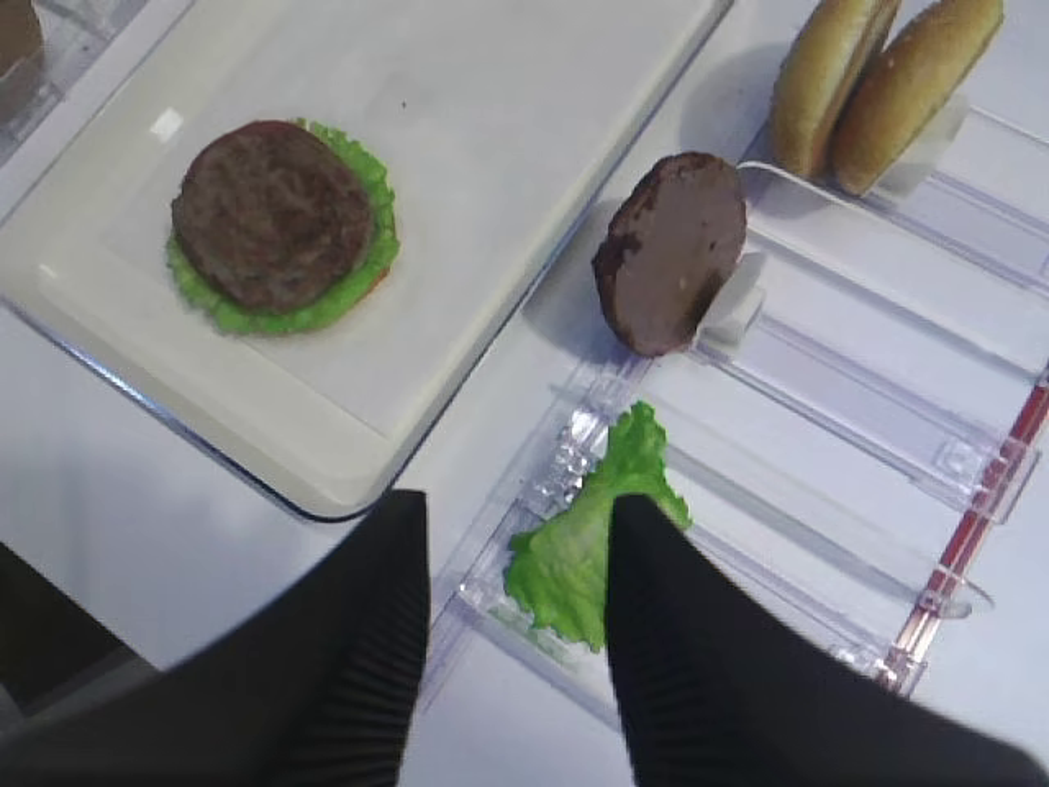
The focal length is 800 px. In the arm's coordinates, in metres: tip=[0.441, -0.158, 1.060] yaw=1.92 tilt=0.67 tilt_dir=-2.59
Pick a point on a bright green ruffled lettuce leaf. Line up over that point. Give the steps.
Bright green ruffled lettuce leaf: at (585, 530)
Going straight down, the gripper lands at: (611, 575)
Gap right in the image ≈ -0.006 m
Gap up in the image ≈ 0.015 m
Image right, in the arm's axes = (cos(yaw), sin(yaw)) = (cos(1.92), sin(1.92)) = (-0.342, 0.940)
Image up, in the arm's axes = (-sin(yaw), cos(yaw)) = (-0.940, -0.342)
Move = gap right × image right + gap up × image up = -0.006 × (-0.342, 0.940) + 0.015 × (-0.940, -0.342) = (-0.012, -0.011) m
Target = tip + move = (0.441, -0.158) + (-0.012, -0.011) = (0.429, -0.169) m
Length of the move = √((-0.012)² + (-0.011)²) = 0.016 m
Already lined up (within 0.02 m)? 0.016 < 0.02, so yes
